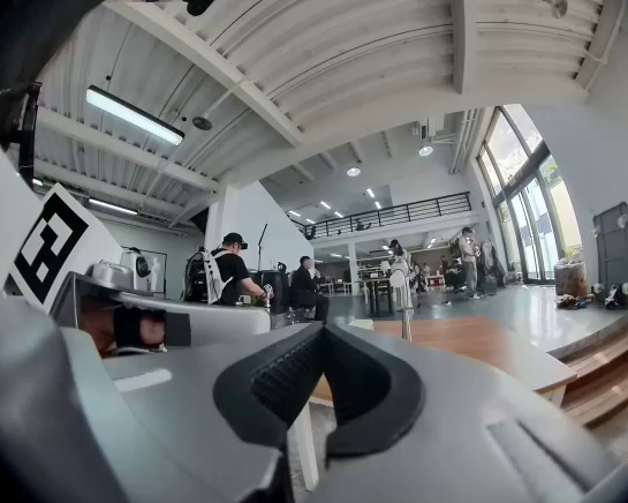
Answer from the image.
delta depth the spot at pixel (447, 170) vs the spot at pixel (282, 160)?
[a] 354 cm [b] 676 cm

[a]

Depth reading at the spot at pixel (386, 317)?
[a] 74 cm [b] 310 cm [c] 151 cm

[b]

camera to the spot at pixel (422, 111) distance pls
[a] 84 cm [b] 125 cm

[b]

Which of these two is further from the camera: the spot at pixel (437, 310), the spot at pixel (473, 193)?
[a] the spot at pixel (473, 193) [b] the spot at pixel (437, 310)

[a]

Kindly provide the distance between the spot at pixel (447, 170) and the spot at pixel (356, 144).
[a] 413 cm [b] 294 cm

[a]

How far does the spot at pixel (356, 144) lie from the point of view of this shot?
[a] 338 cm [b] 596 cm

[b]

